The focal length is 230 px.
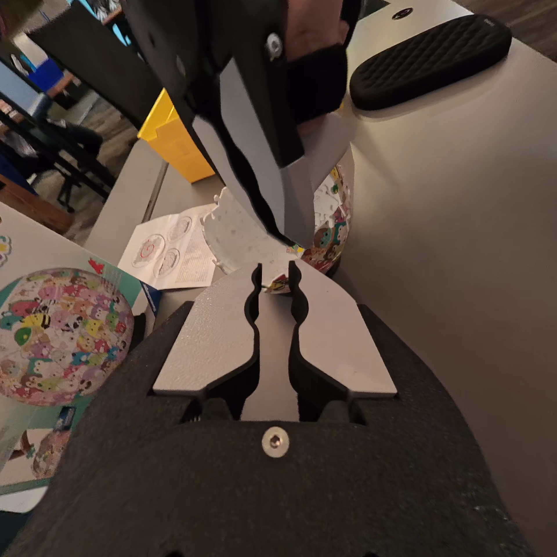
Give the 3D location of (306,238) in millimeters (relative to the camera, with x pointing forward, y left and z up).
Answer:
(138, -16, 23)

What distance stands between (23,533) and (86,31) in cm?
163.0

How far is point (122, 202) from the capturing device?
20.28 inches

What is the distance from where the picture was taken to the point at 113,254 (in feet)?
1.378

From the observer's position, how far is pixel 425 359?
172 mm

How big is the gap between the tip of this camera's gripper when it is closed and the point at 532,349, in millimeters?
175

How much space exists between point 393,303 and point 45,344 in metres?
0.290

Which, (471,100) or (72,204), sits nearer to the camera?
(471,100)

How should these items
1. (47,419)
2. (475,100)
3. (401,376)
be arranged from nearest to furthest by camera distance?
(401,376) → (47,419) → (475,100)

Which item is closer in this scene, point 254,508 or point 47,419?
point 254,508

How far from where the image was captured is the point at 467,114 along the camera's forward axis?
0.872 feet

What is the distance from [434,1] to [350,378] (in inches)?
26.32

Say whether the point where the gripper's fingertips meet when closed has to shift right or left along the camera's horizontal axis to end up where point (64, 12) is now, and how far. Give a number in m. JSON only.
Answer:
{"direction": "left", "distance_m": 0.851}

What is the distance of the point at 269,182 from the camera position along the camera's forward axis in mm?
114

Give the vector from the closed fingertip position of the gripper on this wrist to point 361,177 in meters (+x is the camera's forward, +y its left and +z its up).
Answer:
(0.137, -0.101, 0.113)

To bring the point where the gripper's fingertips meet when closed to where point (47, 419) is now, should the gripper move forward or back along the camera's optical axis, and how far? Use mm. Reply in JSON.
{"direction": "forward", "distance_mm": 38}

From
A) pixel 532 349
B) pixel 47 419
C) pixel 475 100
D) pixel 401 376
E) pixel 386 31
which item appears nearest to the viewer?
pixel 401 376

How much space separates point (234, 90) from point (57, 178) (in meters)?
4.949

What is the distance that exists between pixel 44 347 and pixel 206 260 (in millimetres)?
175

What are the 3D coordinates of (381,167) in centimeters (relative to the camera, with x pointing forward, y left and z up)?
(27.6, -12.2, 13.1)

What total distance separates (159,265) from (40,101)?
787 mm

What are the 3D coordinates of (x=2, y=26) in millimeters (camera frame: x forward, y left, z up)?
(81, 96, 87)

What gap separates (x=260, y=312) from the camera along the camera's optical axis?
0.244 meters

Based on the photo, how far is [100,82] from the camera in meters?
0.947

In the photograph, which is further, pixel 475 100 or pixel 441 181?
pixel 475 100

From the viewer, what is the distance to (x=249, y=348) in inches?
2.94

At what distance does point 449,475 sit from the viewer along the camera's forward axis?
0.158 ft
